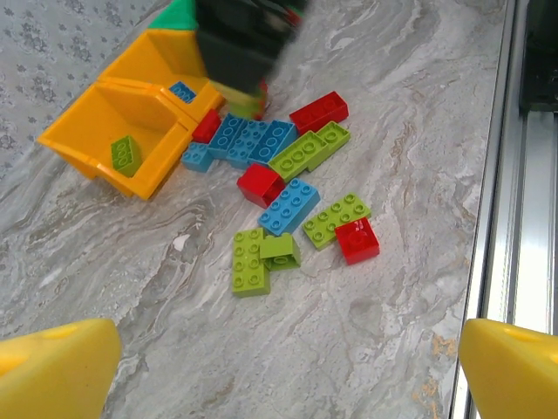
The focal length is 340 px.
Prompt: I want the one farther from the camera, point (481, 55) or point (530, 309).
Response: point (481, 55)

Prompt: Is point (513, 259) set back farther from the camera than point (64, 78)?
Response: no

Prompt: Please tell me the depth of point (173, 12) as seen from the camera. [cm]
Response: 55.1

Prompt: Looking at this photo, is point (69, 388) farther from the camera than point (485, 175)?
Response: no

